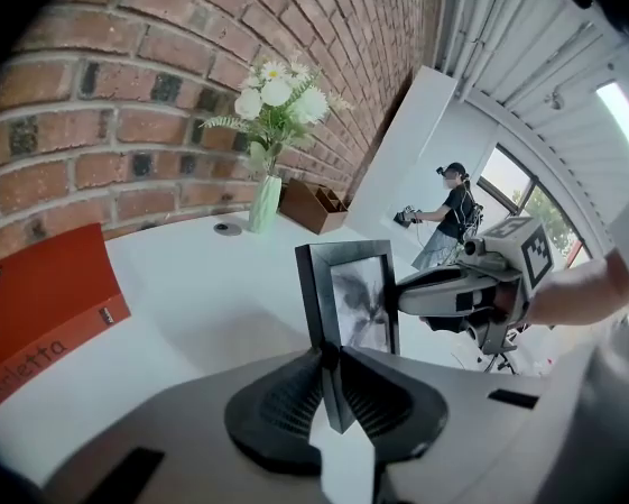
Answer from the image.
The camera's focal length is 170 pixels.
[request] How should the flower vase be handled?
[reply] Grip it gently around the body and keep it upright so the flowers don't tip it over.
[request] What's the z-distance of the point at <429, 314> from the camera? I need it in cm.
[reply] 13.8
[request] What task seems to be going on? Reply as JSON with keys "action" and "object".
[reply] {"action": "holding or positioning with grippers", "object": "dark picture frame"}
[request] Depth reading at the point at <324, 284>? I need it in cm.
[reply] 10.7
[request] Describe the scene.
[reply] A gripper in the foreground and another hand-held device hold a dark picture frame over a white table beside a brick wall. A pale green vase of white flowers, a brown box with compartments and a red-orange object with handwriting are on the table. In the background, a person in a dark top and cap stands near a window holding a device.
